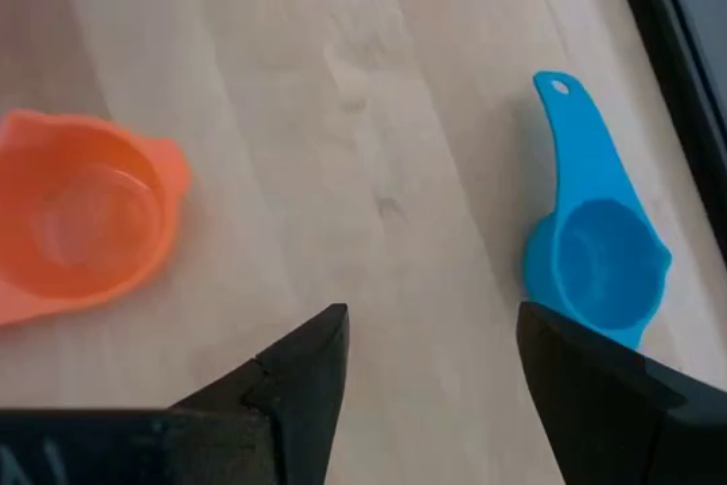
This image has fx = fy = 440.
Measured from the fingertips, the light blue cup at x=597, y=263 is 14 cm away.
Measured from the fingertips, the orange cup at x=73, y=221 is 13 cm away.
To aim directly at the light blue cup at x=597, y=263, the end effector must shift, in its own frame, down.
